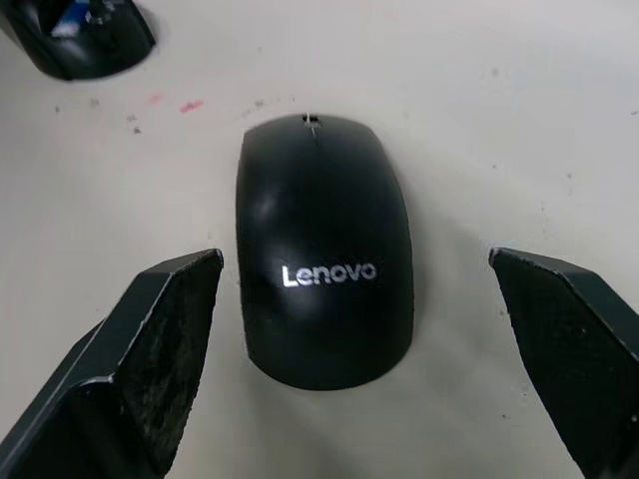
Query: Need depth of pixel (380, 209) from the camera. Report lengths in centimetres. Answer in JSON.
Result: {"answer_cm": 12.1}
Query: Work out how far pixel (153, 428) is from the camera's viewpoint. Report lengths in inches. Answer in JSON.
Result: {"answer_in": 2.5}
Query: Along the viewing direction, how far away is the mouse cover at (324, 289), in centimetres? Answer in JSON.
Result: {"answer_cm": 10.5}
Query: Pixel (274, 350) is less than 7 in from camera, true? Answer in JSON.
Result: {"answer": true}
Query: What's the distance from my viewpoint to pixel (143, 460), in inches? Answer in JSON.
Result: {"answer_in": 2.4}
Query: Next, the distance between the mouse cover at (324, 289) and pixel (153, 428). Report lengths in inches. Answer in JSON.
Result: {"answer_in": 2.1}
